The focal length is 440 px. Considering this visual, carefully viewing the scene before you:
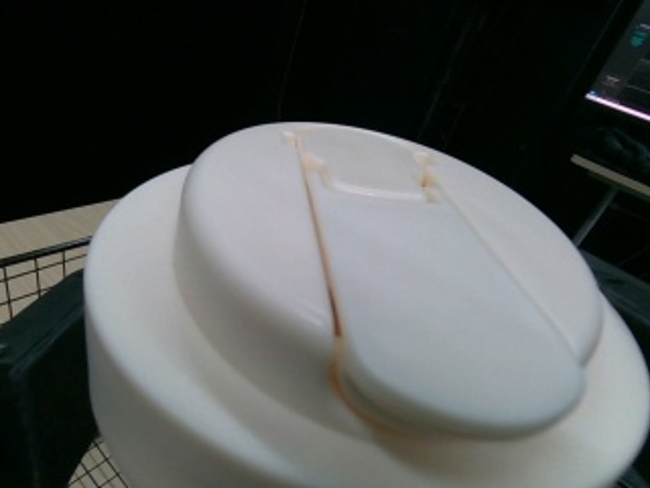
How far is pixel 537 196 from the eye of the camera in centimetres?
160.6

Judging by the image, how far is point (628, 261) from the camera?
166.2 cm

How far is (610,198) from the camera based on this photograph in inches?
61.22

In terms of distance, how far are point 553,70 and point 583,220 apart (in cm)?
61.0

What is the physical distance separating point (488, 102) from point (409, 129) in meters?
0.25

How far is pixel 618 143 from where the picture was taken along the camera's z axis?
1176 mm

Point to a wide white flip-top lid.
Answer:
[372,314]

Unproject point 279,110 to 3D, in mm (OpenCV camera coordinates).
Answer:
(-154, -443, 1463)

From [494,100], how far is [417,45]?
0.972ft

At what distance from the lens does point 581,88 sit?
4.526ft

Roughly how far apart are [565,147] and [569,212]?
26.6cm

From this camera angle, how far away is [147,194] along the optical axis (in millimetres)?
79

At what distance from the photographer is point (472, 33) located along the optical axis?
1.33 metres

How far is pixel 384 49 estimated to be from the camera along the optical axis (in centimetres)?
139.2

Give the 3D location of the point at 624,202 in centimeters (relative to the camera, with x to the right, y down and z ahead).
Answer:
(103.8, -14.5, 160.3)
